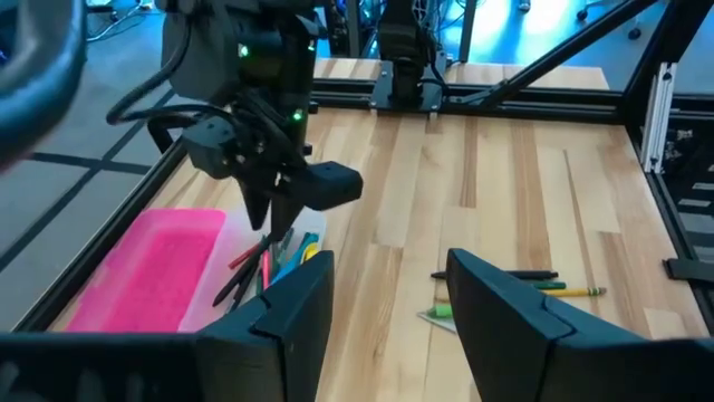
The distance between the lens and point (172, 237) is 50.4 centimetres.
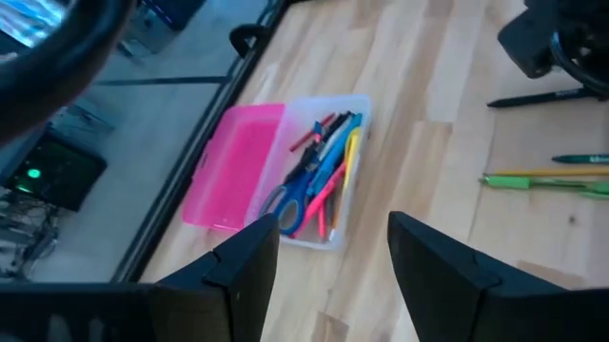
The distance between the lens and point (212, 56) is 266.1 centimetres.
